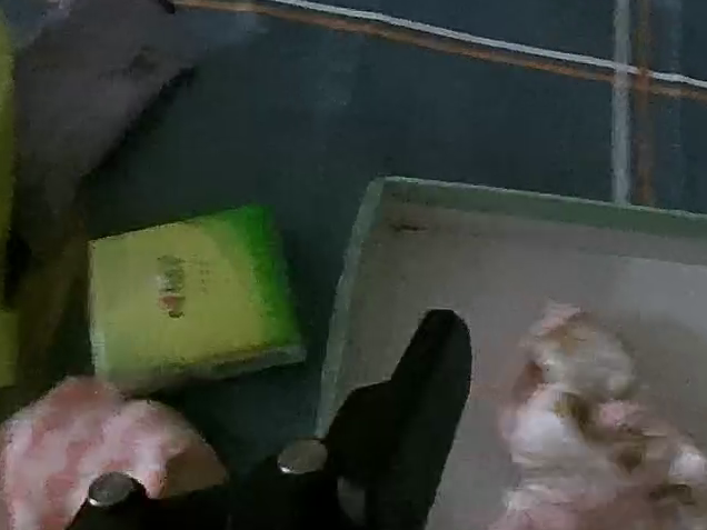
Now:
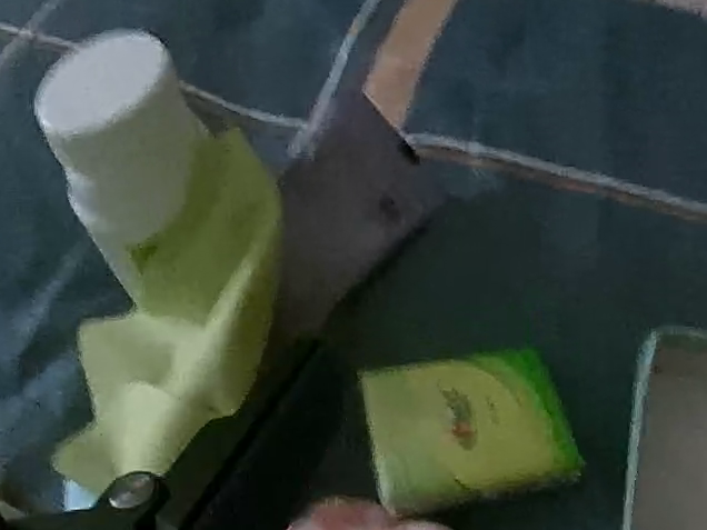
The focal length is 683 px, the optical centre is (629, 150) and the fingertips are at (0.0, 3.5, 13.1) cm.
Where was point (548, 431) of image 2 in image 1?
[258, 299]
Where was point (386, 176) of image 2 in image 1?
[141, 31]
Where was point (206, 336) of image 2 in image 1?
out of view
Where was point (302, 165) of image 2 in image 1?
[53, 30]
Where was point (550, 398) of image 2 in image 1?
[273, 262]
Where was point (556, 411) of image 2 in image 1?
[277, 277]
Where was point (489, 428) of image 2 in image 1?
[198, 296]
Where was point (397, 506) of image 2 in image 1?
[115, 383]
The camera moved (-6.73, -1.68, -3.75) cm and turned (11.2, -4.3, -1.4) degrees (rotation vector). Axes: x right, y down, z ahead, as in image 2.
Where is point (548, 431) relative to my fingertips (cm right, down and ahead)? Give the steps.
Same point in image 1: (258, 299)
Lens distortion: too large to triangulate
Depth by eye ≈ 20.3 cm
Right of the camera ≈ -2.6 cm
Down from the camera ≈ 8.9 cm
From the fingertips = (right, down, depth) − fingertips = (-2.6, 8.9, 20.3) − (0.0, 3.5, 13.1) = (-2.6, 5.4, 7.2) cm
Between the fingers? no
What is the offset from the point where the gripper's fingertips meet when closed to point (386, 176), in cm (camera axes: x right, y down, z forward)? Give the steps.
Same point in image 1: (141, 31)
Lens distortion: too large to triangulate
Depth by eye ≈ 25.7 cm
Right of the camera ≈ -9.6 cm
Down from the camera ≈ 1.0 cm
From the fingertips = (right, down, depth) − fingertips = (-9.6, 1.0, 25.7) − (0.0, 3.5, 13.1) = (-9.6, -2.5, 12.6) cm
Between the fingers? no
